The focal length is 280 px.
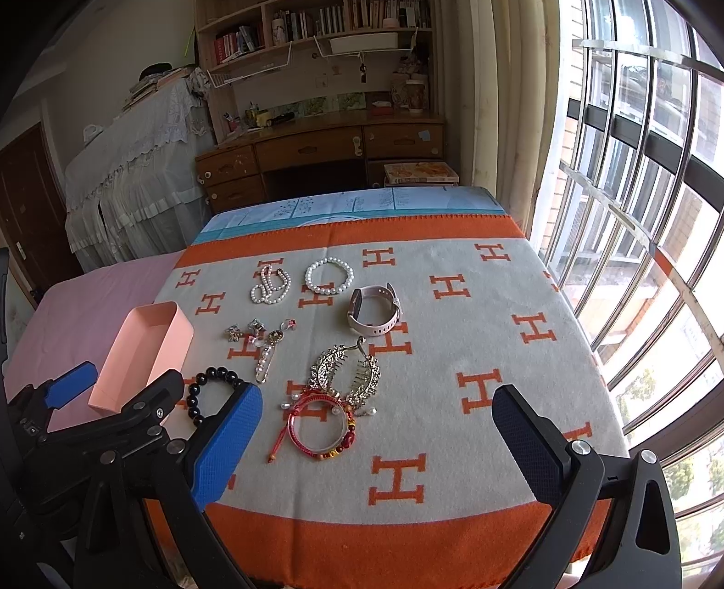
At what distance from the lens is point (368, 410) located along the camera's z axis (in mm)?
244

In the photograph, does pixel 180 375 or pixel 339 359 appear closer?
pixel 180 375

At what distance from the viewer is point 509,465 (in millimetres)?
186

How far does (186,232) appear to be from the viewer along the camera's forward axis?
1.299m

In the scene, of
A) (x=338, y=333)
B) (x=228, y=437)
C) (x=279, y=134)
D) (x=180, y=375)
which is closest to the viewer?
(x=228, y=437)

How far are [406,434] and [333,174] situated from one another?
1209mm

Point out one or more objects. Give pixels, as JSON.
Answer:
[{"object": "barred window", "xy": [648, 188]}, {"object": "red cord bracelet", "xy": [320, 423]}]

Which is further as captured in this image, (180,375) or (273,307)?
(273,307)

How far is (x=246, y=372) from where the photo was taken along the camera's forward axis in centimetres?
29.2

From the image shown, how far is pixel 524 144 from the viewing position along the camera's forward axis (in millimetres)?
426

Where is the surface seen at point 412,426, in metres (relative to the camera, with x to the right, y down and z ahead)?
(0.045, 0.118, 0.231)

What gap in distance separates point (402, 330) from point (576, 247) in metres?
0.623

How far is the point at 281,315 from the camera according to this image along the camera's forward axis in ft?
1.149

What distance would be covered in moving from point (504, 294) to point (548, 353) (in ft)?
0.328

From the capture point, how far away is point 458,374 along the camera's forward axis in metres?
0.262

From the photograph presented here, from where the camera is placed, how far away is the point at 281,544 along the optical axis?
0.520ft

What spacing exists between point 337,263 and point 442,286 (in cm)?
15.5

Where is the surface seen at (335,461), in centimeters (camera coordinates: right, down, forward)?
(-2.5, 14.6, 21.4)
